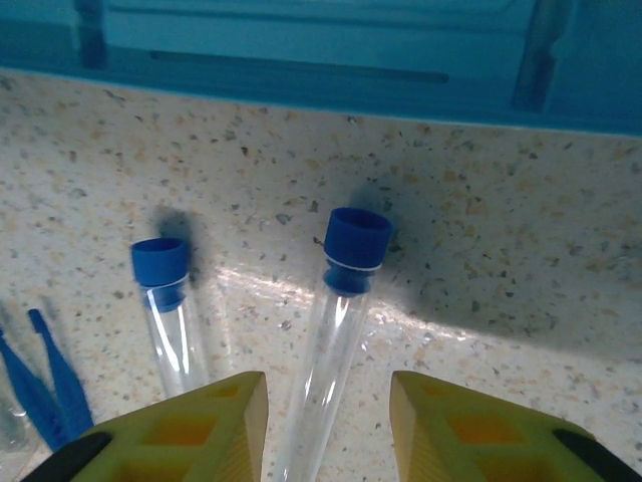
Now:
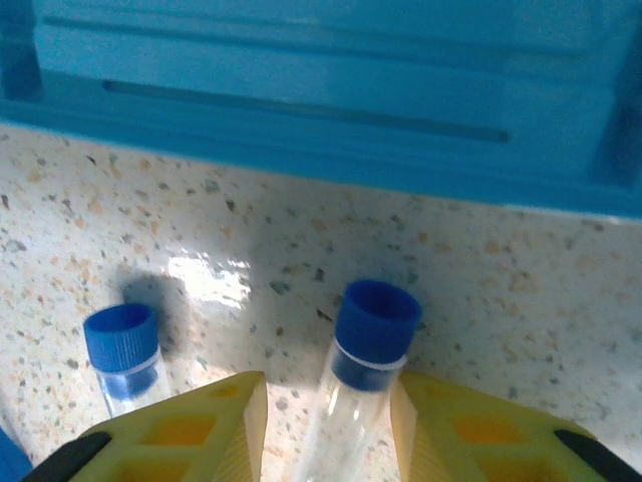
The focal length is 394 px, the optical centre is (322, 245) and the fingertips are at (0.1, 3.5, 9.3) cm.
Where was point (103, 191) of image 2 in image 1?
[147, 143]
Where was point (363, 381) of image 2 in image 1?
[348, 283]
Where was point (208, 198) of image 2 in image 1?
[227, 145]
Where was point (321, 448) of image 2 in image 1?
[316, 361]
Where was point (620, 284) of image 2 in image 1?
[555, 204]
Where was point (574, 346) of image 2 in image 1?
[523, 262]
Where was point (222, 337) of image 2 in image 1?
[237, 265]
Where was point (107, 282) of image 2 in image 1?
[148, 221]
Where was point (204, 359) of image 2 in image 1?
[223, 286]
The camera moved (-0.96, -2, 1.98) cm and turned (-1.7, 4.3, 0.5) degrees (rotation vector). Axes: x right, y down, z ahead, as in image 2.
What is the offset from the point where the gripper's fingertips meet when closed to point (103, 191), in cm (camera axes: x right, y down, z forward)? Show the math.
Match in image 1: (147, 143)
Lens distortion: small
With the camera's turn undone = (147, 143) rotated by (1.7, -4.3, -0.5) degrees = (108, 128)
Disparity in y = 128 - 191 = -63 px
Pixels from centre = 128 - 245 = -117 px
Depth = (focal length * move down - pixels from centre * move ahead) / disparity = (394 * (-2) - (-117) * 1.98) / (-63) = (-788 - (-231.66)) / (-63) = -556.34 / (-63) = 8.8 cm
Right of the camera = (x - centre x) * depth / focal length = (103 - 322) * 8.8 / 394 = -4.9 cm
Down from the camera = (y - centre y) * depth / focal length = (191 - 245) * 8.8 / 394 = -1.2 cm
Offset = (right, down, depth) - fingertips = (-4.9, -1.2, 8.8) - (0.1, 3.5, 9.3) = (-5.0, -4.7, -0.5) cm
Between the fingers? no
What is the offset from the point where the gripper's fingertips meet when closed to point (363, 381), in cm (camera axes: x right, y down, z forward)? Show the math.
Match in image 1: (348, 283)
Lens distortion: small
With the camera's turn undone = (348, 283) rotated by (1.7, -4.3, -0.5) degrees = (319, 271)
Disparity in y = 271 - 381 = -110 px
Pixels from centre = 271 - 245 = 26 px
Depth = (focal length * move down - pixels from centre * move ahead) / disparity = (394 * (-2) - 26 * 1.98) / (-110) = (-788 - 51.48) / (-110) = -839.48 / (-110) = 7.6 cm
Right of the camera = (x - centre x) * depth / focal length = (363 - 322) * 7.6 / 394 = 0.8 cm
Down from the camera = (y - centre y) * depth / focal length = (381 - 245) * 7.6 / 394 = 2.6 cm
Offset = (right, down, depth) - fingertips = (0.8, 2.6, 7.6) - (0.1, 3.5, 9.3) = (0.7, -0.9, -1.7) cm
Between the fingers? maybe
